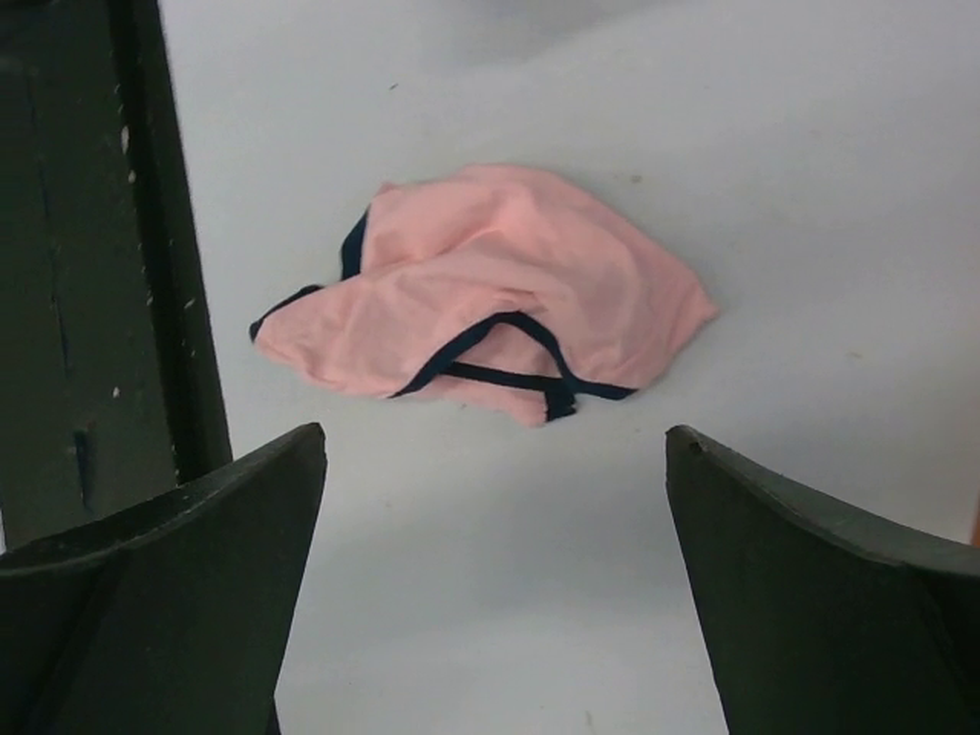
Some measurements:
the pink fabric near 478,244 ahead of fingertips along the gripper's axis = 6.3 in
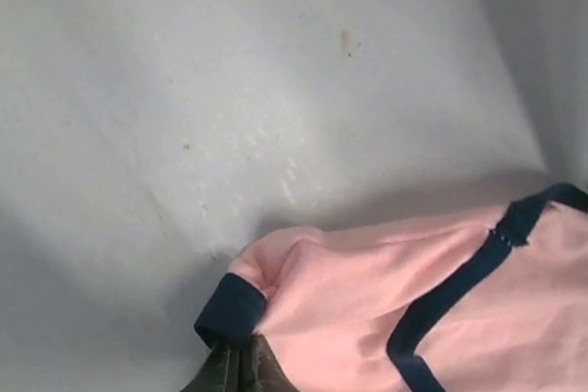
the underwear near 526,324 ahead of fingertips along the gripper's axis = 1.0 in
